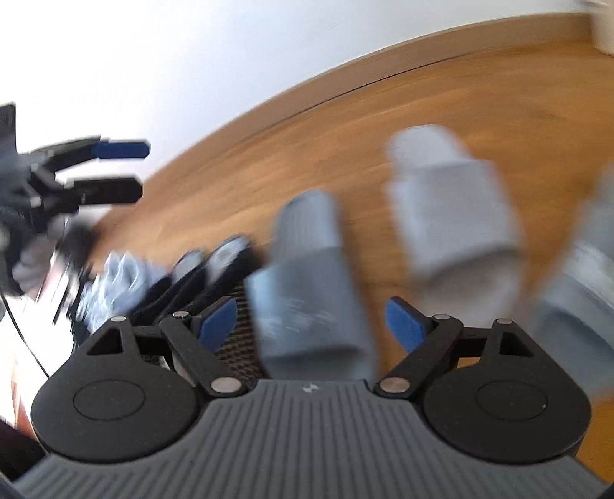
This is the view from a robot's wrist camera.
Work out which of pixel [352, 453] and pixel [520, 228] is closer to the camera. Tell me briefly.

Pixel [352, 453], I think.

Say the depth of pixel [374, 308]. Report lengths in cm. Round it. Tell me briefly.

25 cm or so.

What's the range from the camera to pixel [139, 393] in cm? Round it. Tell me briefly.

Roughly 5 cm.

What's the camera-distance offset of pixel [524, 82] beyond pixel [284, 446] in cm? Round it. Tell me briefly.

Looks like 25 cm.

